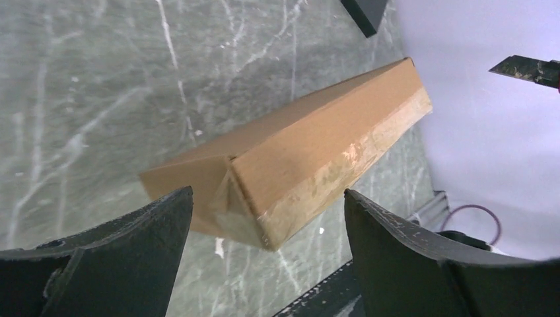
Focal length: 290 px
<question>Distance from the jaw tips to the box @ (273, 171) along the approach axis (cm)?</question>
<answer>2.1 centimetres</answer>
